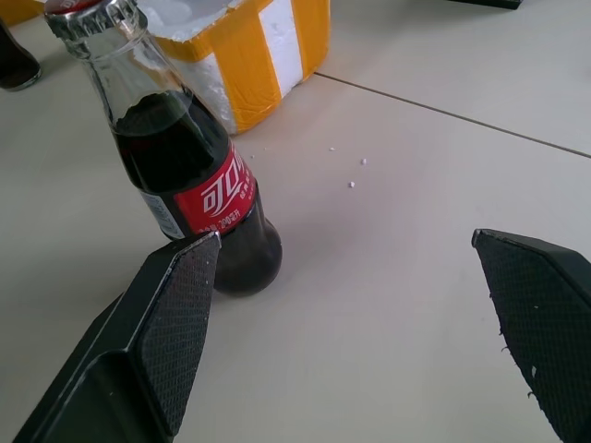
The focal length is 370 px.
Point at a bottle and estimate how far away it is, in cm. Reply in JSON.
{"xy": [189, 174], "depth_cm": 15.1}
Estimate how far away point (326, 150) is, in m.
0.303
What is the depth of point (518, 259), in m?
0.082
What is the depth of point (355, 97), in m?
0.334
